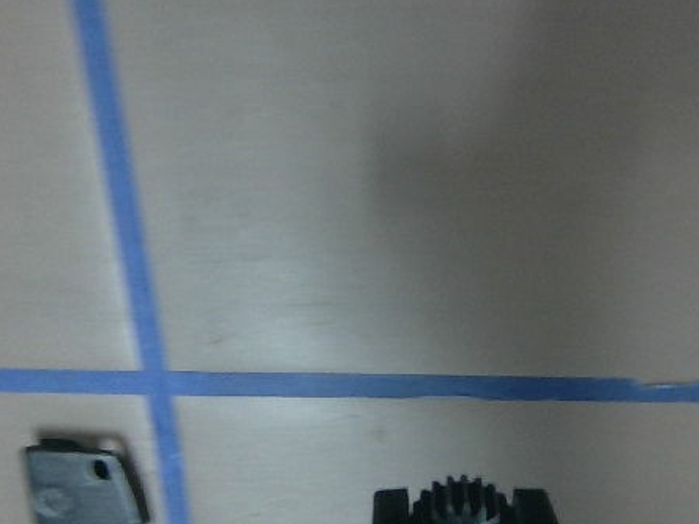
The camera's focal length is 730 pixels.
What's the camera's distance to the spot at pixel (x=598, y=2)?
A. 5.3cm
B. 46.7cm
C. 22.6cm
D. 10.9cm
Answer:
C. 22.6cm
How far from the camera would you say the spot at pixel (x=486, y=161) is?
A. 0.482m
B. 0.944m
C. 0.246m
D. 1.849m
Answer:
C. 0.246m
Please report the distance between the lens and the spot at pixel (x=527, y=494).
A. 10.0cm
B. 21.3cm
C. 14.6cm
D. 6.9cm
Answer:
C. 14.6cm
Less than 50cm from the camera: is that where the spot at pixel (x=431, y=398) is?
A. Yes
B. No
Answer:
A. Yes
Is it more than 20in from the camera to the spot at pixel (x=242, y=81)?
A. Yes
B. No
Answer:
B. No
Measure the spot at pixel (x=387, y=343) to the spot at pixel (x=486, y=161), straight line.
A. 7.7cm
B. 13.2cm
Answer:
A. 7.7cm
